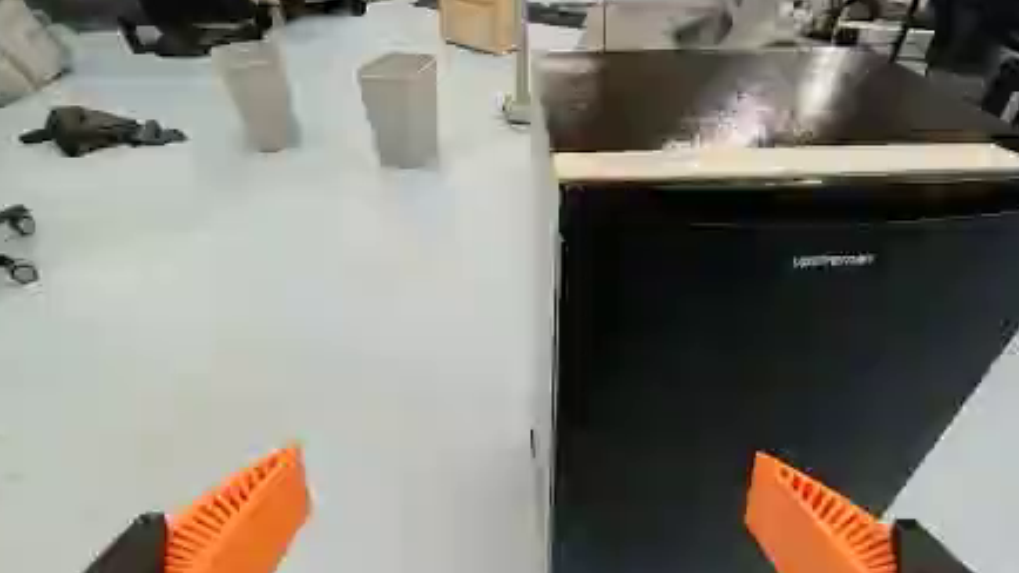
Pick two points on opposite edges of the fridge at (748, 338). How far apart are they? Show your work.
True size ≈ 47.2 cm
Opposite edges: (543, 338), (1010, 338)
Size in the image = 1010 - 543 = 467 px
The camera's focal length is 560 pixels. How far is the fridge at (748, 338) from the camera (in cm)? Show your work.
Distance = focal length · true size / size in the image = 560 · 47.2 / 467 = 56.6 cm
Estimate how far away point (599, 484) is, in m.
0.682
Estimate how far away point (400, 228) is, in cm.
191.4
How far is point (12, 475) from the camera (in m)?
1.165
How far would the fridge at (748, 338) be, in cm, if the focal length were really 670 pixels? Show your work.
Distance = focal length · true size / size in the image = 670 · 47.2 / 467 = 67.7 cm
